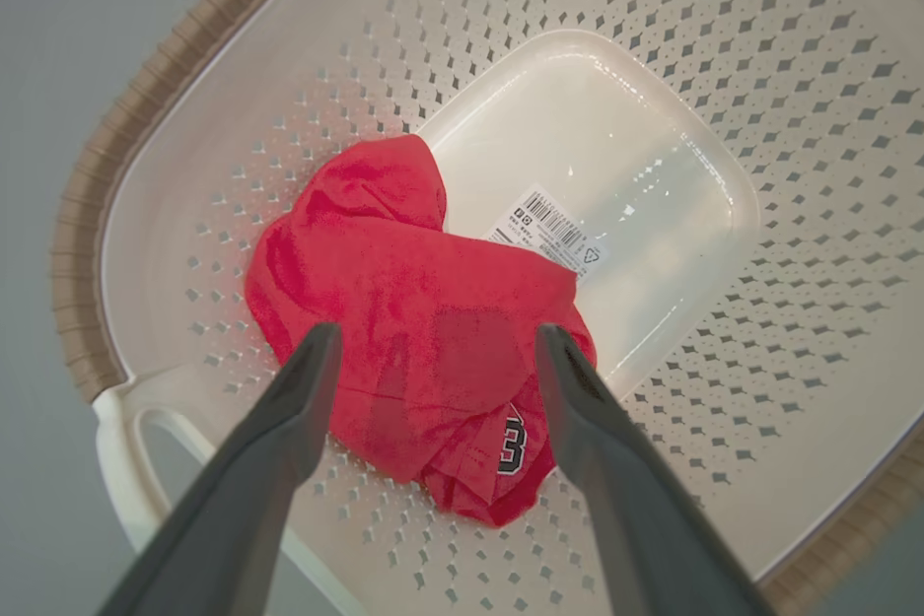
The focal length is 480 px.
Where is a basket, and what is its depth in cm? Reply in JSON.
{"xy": [829, 305], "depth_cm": 21.4}
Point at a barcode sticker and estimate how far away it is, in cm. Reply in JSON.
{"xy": [535, 226], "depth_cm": 29.3}
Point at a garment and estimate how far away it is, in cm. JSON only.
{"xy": [439, 300], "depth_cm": 23.7}
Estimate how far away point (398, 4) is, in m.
0.176
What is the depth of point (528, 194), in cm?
29.3
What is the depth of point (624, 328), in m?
0.292
